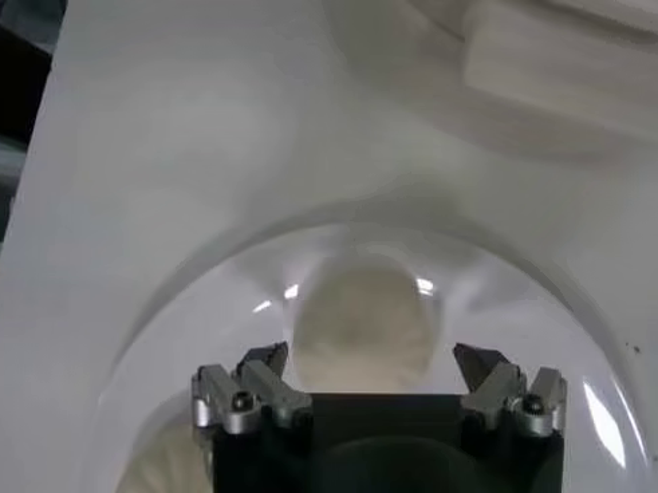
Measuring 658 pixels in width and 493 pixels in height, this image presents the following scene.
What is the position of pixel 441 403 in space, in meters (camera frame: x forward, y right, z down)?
(0.157, 0.041, 0.057)

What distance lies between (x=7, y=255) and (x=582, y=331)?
35.0cm

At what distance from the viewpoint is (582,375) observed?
24.9 cm

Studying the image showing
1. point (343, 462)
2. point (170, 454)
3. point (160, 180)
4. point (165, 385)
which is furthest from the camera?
point (160, 180)

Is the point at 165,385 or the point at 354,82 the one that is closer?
the point at 165,385

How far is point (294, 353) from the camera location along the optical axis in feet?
0.835

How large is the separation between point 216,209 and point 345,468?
0.637 ft

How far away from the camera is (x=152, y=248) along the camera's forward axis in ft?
0.921

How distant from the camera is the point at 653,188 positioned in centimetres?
27.2

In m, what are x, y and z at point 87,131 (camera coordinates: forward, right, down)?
(0.294, -0.155, -0.074)

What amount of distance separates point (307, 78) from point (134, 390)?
0.216 meters

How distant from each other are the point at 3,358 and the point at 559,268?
342mm

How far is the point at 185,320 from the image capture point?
9.93 inches

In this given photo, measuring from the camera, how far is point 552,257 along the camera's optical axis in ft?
0.880

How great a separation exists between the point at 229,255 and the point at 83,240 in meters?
0.092

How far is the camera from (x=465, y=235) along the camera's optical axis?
27.3 cm

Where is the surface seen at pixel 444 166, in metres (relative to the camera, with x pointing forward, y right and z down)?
(0.280, 0.074, -0.051)

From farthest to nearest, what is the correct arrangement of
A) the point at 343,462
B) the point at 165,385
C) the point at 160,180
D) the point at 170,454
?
the point at 160,180 → the point at 165,385 → the point at 170,454 → the point at 343,462

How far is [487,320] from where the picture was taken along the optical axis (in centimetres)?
25.7

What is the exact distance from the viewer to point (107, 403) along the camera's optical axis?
0.806ft

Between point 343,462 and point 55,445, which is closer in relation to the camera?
point 343,462

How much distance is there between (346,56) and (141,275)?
192mm

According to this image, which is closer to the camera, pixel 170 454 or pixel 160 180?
pixel 170 454
